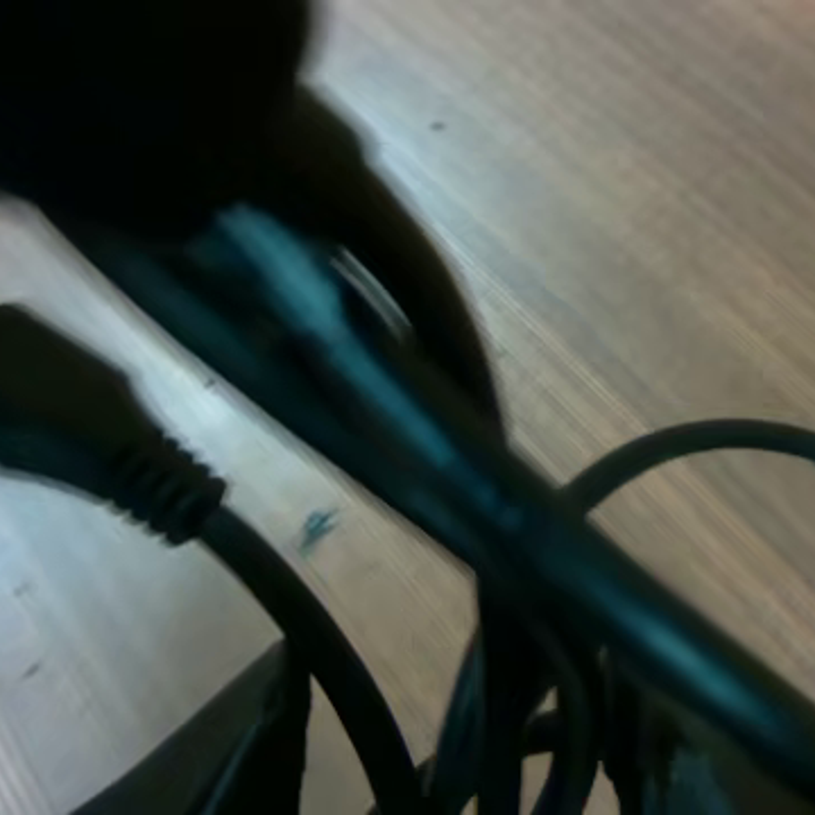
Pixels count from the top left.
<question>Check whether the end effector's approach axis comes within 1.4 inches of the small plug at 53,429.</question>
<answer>No.</answer>
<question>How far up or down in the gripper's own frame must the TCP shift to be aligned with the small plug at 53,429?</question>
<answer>1.3 inches up.</answer>
